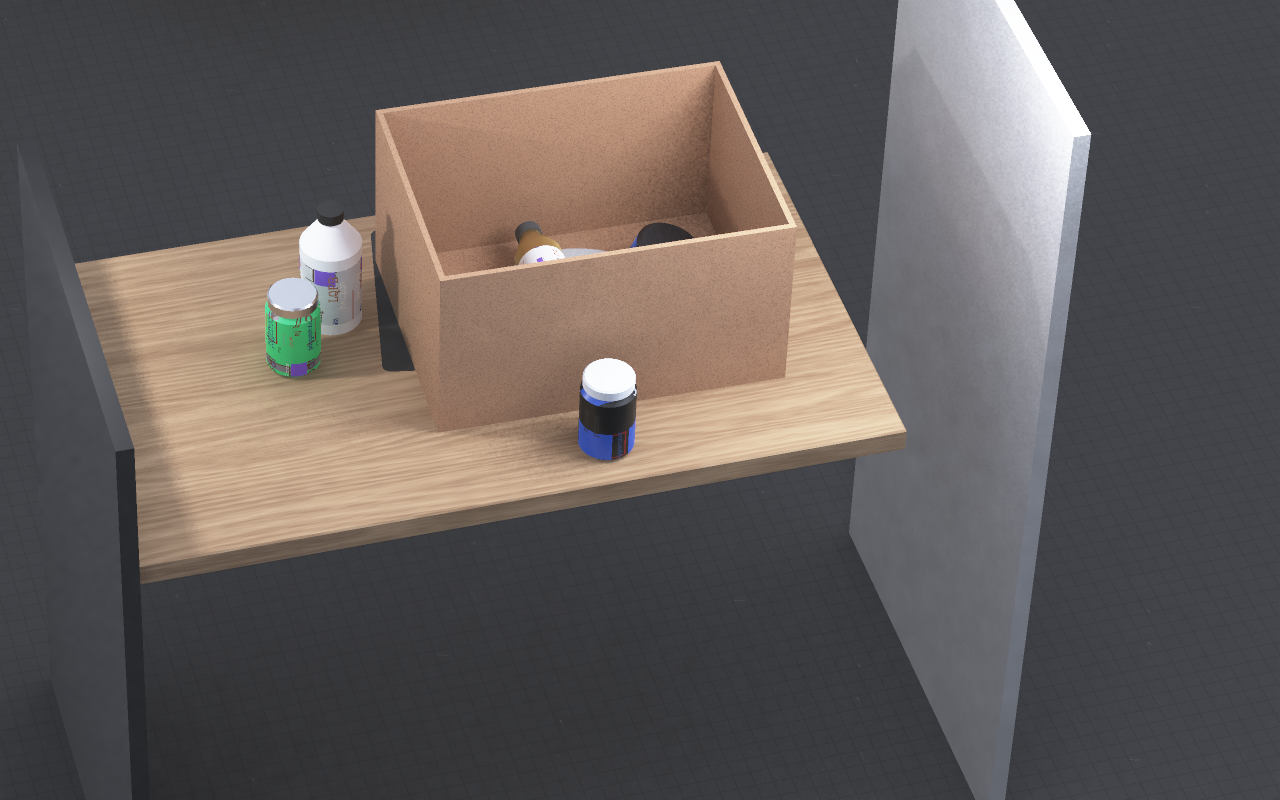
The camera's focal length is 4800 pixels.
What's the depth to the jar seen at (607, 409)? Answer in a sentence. I'd say 5.21 m.
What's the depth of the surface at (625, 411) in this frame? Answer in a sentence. I'd say 5.22 m.
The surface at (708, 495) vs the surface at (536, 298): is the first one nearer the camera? No.
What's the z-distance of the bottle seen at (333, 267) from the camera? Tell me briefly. 5.34 m, roughly.
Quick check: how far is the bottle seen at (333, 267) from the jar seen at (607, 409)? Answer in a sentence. They're about 0.37 m apart.
